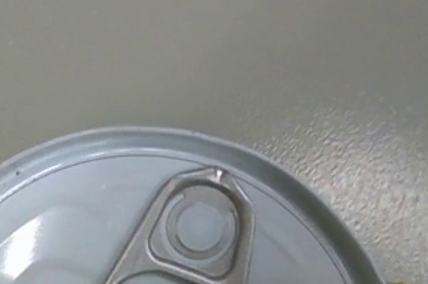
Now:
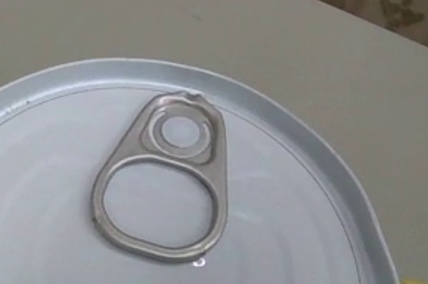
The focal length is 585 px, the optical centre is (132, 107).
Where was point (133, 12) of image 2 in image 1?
out of view
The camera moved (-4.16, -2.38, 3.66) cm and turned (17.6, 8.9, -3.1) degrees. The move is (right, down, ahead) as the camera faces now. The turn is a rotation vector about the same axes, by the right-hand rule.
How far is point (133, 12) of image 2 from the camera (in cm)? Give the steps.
In image 1: out of view, so can't triangulate
Estimated depth: about 20.8 cm
